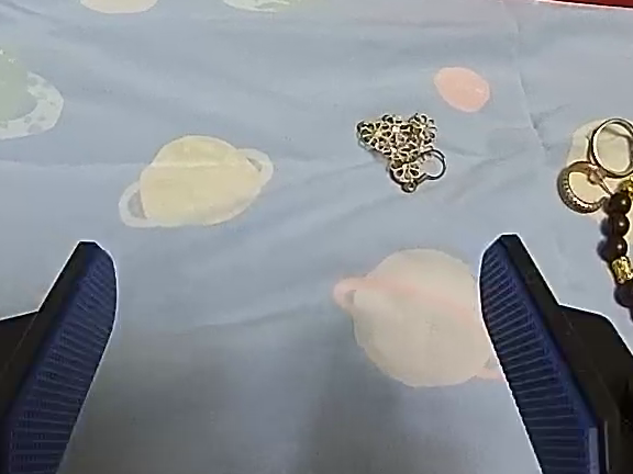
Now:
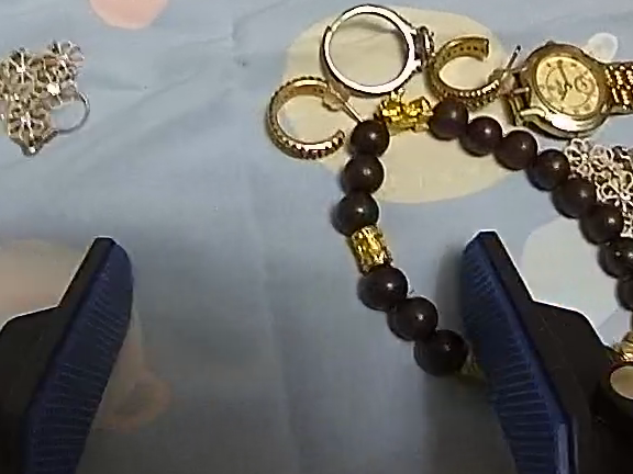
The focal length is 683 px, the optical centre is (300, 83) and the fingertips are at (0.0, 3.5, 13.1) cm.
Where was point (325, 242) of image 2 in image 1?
[594, 265]
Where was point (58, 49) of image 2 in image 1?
[419, 119]
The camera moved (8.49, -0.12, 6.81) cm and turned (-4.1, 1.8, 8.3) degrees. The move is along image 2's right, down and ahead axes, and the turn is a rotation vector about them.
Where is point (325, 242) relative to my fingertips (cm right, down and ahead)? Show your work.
Same point in image 1: (594, 265)
Lens distortion: too large to triangulate
Estimated depth ≈ 12.5 cm
Right of the camera = (x − centre x) × depth ÷ focal length = (325 − 300) × 12.5 ÷ 683 = 0.5 cm
Down from the camera = (y − centre y) × depth ÷ focal length = (242 − 83) × 12.5 ÷ 683 = 2.9 cm
From the fingertips = (right, down, depth) − fingertips = (0.5, 2.9, 12.5) − (0.0, 3.5, 13.1) = (0.5, -0.6, -0.6) cm
Between the fingers? yes
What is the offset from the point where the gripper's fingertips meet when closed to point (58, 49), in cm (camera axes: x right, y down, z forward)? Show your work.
Same point in image 1: (419, 119)
Lens distortion: small
With the camera's turn undone = (419, 119) rotated by (4.1, -1.8, -8.3) degrees = (397, 54)
Disparity in x = 397 − 58 = 339 px
Pixels from centre = 397 − 300 = 97 px
Depth = (focal length × move right − pixels from centre × move ahead) ÷ disparity = (683 × 8.49 − 97 × 6.81) ÷ 339 = (5798.67 − 660.57) ÷ 339 = 5138.1 ÷ 339 = 15.2 cm
Right of the camera ≈ -5.6 cm
Down from the camera ≈ -0.8 cm
From the fingertips = (right, down, depth) − fingertips = (-5.6, -0.8, 15.2) − (0.0, 3.5, 13.1) = (-5.6, -4.3, 2.1) cm
Between the fingers? no
